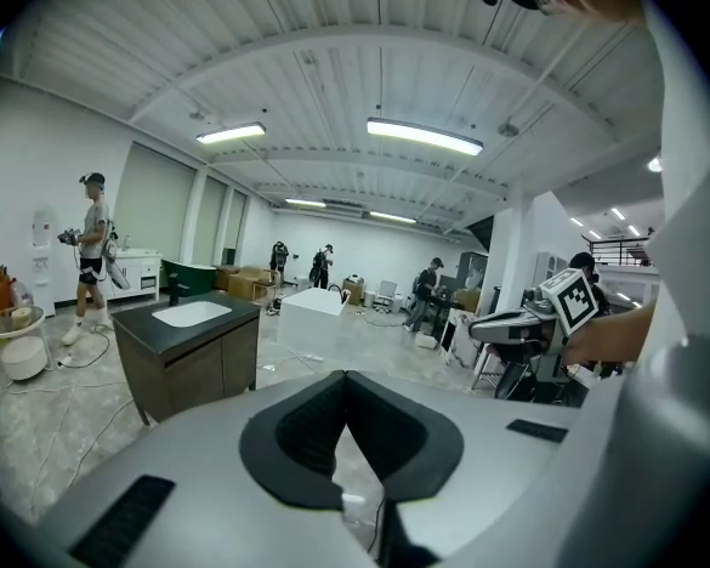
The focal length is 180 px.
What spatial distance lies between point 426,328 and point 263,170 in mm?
5346

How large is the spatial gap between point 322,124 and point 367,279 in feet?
12.332

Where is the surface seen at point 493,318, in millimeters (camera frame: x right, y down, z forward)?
(228, 57, 263)

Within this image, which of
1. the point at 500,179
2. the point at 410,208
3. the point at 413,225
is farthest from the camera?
the point at 413,225

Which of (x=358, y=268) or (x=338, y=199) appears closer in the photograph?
(x=338, y=199)

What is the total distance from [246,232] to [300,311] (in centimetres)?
398.1

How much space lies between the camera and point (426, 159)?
7.774ft

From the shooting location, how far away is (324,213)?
188.16 inches

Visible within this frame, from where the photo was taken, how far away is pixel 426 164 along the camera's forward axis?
8.033 feet

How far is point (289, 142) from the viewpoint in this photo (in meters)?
2.425

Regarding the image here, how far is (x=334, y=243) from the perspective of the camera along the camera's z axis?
500.0 cm

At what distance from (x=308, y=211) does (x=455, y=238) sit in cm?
412.4

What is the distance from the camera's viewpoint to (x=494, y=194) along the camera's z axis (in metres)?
2.392

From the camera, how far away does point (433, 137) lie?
147.5cm

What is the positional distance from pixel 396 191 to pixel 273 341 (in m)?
3.804

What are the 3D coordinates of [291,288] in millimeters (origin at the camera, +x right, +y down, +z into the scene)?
(-1908, 131, 5350)

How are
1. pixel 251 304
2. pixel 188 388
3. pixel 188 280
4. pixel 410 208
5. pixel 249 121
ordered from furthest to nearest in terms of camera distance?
pixel 410 208 > pixel 188 280 > pixel 249 121 > pixel 251 304 > pixel 188 388

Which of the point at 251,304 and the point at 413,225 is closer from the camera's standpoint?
the point at 251,304

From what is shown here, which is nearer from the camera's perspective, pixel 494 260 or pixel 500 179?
pixel 500 179

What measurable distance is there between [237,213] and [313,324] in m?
4.431

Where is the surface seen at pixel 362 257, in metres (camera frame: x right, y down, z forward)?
(0.200, -0.713, 4.968)

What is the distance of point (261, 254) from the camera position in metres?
5.195

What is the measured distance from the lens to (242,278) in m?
3.418
